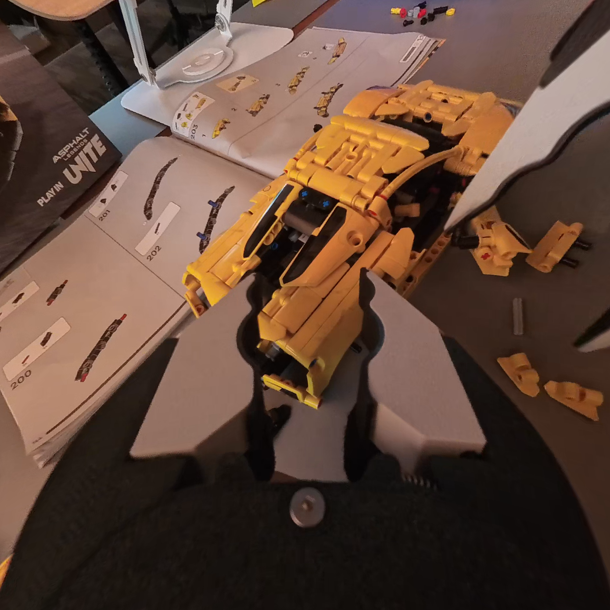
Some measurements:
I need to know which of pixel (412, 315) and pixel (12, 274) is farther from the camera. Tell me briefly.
Between pixel (412, 315) and pixel (12, 274), the object deeper in the scene is pixel (12, 274).
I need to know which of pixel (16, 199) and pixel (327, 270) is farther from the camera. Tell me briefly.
Between pixel (16, 199) and pixel (327, 270), the object deeper in the scene is pixel (16, 199).
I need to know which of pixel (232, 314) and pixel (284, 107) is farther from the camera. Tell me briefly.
Between pixel (232, 314) and pixel (284, 107), the object deeper in the scene is pixel (284, 107).
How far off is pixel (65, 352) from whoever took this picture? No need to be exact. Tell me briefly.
Along the camera's viewing axis, pixel (65, 352) is 23 centimetres out.
